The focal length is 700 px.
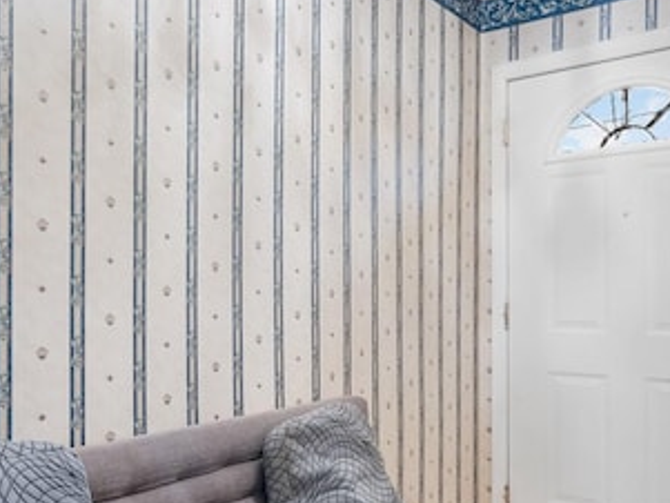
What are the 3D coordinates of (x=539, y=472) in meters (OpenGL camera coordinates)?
(0.90, -1.00, -3.28)

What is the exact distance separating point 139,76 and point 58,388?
32.3 inches

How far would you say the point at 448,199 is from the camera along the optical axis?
322 centimetres

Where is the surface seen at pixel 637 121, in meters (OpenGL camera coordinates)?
(1.22, 0.52, -3.17)

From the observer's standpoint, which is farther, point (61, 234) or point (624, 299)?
point (624, 299)

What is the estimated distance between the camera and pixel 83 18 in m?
1.66

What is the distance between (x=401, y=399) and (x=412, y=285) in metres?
0.46

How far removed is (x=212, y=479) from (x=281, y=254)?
2.52ft

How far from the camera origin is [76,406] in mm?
1595

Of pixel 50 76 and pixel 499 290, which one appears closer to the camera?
pixel 50 76

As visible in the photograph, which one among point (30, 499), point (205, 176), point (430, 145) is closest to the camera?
point (30, 499)

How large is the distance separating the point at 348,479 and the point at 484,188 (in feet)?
6.22

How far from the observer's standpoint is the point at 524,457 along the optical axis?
10.9 feet

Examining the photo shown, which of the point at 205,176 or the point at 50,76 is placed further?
the point at 205,176

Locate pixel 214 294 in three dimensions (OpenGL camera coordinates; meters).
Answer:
(-0.35, -0.13, -2.01)

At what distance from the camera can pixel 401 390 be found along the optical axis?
281 cm

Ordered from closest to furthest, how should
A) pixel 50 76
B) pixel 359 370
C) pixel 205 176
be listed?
1. pixel 50 76
2. pixel 205 176
3. pixel 359 370

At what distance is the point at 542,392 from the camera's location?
10.8 feet

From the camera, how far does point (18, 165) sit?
1496 millimetres

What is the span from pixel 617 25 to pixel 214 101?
6.55 ft

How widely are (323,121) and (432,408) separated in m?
1.32

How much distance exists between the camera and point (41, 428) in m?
1.51

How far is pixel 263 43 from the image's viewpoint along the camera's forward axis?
223 cm
